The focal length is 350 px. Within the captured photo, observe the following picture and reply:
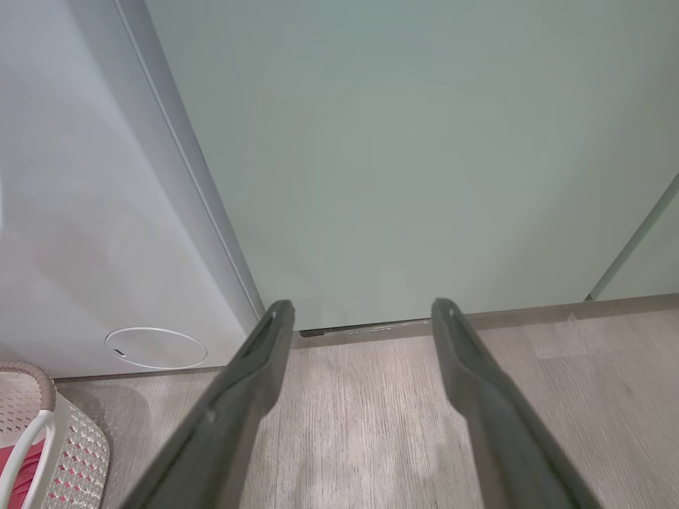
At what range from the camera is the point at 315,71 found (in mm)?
230

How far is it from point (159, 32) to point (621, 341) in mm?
660

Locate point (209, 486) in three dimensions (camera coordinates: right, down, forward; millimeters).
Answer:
(-22, 39, 57)

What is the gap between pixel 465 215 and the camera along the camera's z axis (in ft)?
1.06

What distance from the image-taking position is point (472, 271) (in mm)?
381

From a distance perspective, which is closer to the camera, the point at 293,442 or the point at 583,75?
the point at 583,75

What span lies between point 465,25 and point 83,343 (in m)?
0.50

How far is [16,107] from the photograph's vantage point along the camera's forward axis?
0.22m

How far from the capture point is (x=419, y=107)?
0.25m

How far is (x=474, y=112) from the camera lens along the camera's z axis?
25.3cm

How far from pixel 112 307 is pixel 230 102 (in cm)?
26.2

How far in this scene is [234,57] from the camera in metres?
0.22

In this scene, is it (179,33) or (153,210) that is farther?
(153,210)

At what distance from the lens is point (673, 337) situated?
1.593 ft

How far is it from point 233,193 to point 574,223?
12.93 inches

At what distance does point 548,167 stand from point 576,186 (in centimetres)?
4.3

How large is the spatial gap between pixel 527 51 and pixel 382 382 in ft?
1.35

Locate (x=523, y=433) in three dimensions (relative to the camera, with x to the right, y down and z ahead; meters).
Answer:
(0.034, 0.033, 0.059)

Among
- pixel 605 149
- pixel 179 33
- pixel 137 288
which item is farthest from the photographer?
pixel 137 288

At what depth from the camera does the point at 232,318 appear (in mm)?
400

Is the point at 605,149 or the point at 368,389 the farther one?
the point at 368,389

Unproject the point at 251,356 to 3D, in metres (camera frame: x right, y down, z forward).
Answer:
(-0.021, 0.025, 0.084)

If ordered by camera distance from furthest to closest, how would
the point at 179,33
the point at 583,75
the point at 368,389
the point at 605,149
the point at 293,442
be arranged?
the point at 368,389, the point at 293,442, the point at 605,149, the point at 583,75, the point at 179,33
